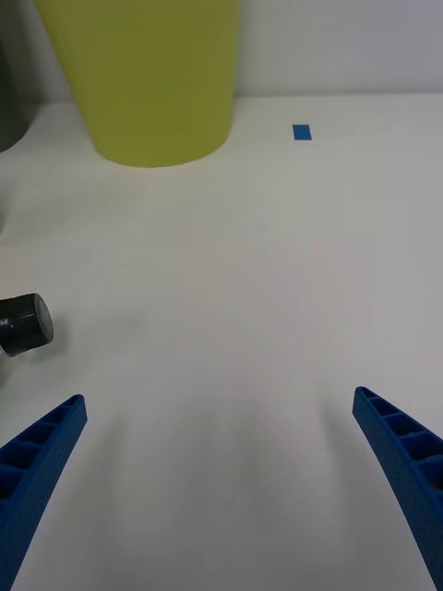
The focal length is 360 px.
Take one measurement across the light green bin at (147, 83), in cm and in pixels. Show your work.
Real size ≈ 15.6 cm
Edge pixels: (68, 84), (233, 84)
Size in pixels = 233 - 68 = 165 px
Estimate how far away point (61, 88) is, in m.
0.472
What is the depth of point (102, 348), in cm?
23.2
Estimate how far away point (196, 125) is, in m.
0.344
